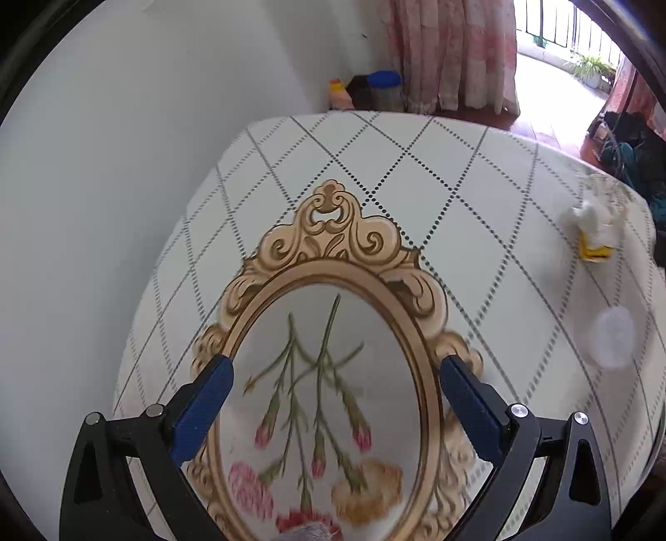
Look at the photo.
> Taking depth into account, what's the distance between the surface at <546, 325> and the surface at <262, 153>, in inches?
Roughly 11.8 in.
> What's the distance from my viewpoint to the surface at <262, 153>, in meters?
It's roughly 0.245 m from the lens.
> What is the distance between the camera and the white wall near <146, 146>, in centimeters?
That's 27.3 cm.
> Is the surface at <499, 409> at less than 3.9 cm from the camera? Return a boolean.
false
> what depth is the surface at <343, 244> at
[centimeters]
17.7 cm, roughly.
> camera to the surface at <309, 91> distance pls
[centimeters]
It's about 65.8 cm away.
